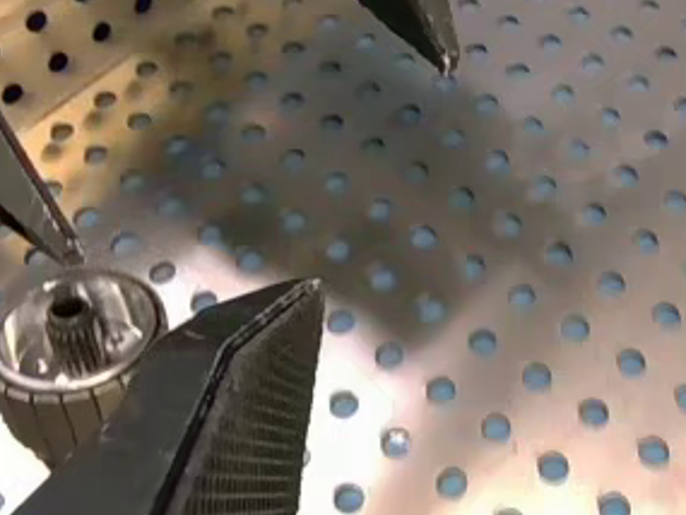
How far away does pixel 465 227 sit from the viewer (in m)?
0.24

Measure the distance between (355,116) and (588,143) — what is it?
0.07 metres

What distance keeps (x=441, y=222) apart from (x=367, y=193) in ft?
0.07

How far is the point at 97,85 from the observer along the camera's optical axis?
289mm

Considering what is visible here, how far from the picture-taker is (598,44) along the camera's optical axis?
10.60 inches

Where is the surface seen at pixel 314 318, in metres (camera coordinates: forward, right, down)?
(0.103, -0.003, 0.006)

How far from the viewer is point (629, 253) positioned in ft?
0.75

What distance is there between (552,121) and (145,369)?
0.20m

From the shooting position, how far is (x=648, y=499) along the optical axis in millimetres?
193

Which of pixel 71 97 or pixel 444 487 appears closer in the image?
pixel 444 487

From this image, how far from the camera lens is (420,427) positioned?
211mm

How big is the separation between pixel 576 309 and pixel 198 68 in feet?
0.45

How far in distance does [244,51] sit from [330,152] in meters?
0.05

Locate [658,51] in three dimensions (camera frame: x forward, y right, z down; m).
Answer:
(0.266, 0.092, -0.060)

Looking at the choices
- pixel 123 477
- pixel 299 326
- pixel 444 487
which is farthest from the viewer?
pixel 444 487

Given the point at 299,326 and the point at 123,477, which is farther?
the point at 299,326

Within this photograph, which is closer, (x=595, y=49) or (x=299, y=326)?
(x=299, y=326)

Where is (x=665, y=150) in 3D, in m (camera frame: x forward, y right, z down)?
(0.244, 0.086, -0.028)

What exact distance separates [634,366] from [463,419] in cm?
4.1

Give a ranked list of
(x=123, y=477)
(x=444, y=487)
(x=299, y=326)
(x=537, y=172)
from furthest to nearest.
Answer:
1. (x=537, y=172)
2. (x=444, y=487)
3. (x=299, y=326)
4. (x=123, y=477)

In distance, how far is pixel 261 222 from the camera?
25.1cm

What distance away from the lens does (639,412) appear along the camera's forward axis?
0.668ft

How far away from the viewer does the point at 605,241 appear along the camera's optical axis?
23.0 centimetres
